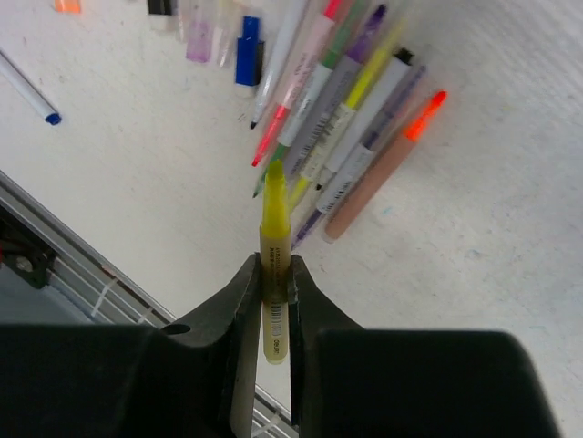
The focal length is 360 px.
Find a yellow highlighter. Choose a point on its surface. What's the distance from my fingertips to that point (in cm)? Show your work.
Where the fingertips would meet: pixel (276, 264), depth ≈ 14.9 cm
Yellow highlighter: pixel (276, 227), depth ≈ 11.8 cm
Ahead = object depth - fingertip depth = 11.8 - 14.9 = -3.1 cm
Right of the fingertips ≈ 0.1 cm
Down from the fingertips ≈ -1.6 cm
Total distance = √(ahead² + right² + down²) = √((-3.1)² + 0.1² + (-1.6)²) = 3.5 cm
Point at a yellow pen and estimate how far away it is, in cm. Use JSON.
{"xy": [342, 116], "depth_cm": 18.5}
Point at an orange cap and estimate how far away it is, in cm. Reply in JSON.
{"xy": [415, 130], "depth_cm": 17.7}
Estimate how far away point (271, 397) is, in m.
0.341
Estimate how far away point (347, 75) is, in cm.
17.6
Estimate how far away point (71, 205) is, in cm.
31.4
